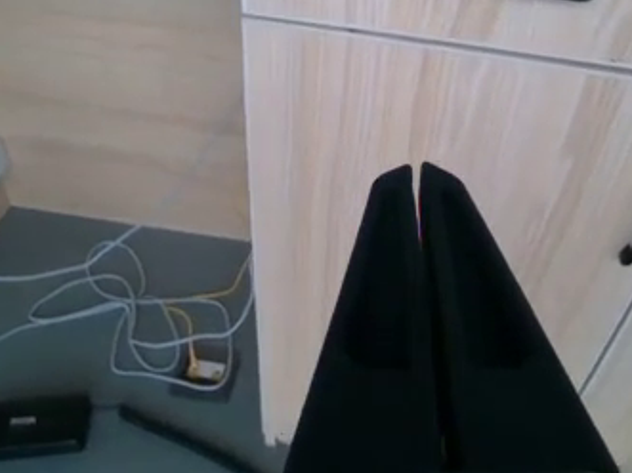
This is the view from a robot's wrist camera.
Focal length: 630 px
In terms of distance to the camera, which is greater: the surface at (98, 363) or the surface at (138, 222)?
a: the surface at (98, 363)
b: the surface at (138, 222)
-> b
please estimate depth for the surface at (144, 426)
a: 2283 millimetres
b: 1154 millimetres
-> b
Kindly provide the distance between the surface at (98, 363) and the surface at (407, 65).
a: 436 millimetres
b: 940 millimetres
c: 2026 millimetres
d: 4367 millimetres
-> b
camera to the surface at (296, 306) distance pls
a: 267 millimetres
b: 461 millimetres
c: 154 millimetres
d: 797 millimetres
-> d
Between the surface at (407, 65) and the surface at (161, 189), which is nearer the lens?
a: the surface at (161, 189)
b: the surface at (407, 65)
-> b
